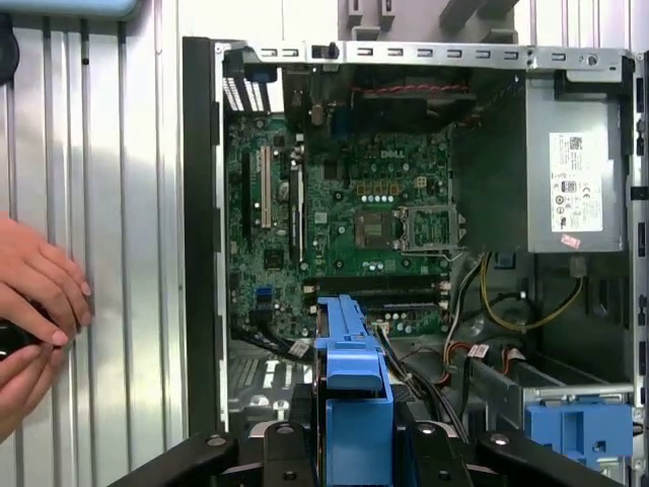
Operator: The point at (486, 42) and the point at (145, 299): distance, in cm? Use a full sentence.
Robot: The vector from the point at (486, 42) to the point at (145, 299) has a length of 47.5 centimetres.
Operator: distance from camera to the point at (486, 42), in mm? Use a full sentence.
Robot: Relative to the camera, the point at (486, 42) sits at a depth of 442 millimetres.
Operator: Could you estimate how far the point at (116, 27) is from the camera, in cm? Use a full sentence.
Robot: Looking through the camera, the point at (116, 27) is about 44.6 centimetres away.
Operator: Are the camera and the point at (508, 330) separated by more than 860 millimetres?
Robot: No.
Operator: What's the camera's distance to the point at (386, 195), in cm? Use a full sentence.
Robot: From where the picture was taken, the point at (386, 195) is about 44.5 centimetres away.
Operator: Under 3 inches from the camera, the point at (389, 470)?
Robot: No.
